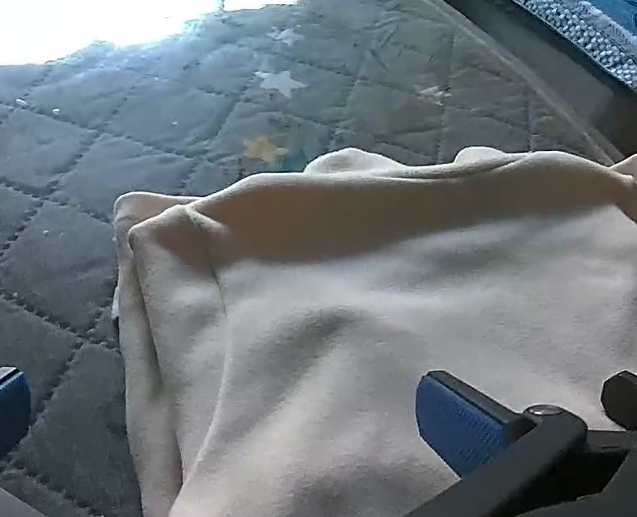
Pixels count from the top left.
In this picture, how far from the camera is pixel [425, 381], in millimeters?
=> 145
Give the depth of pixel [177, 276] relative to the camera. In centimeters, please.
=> 20.9
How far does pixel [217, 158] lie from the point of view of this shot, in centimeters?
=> 28.1
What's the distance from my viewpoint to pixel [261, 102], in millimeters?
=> 313
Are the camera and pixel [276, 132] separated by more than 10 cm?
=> yes
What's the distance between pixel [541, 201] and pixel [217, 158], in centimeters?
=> 15.4
